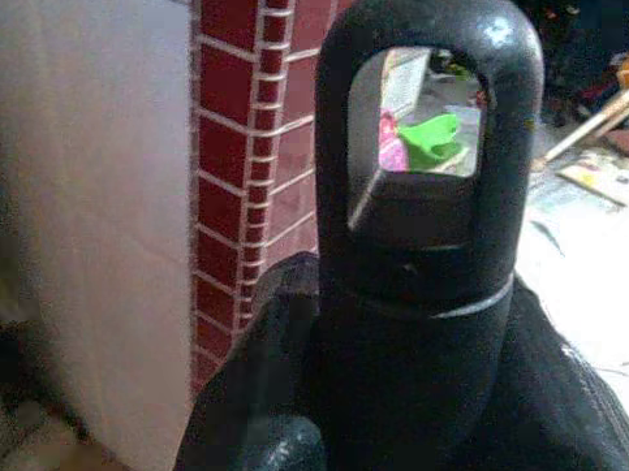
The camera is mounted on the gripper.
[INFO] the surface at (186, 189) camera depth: 43.6cm
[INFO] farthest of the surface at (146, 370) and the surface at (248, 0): the surface at (146, 370)
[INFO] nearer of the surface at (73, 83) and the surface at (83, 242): the surface at (73, 83)
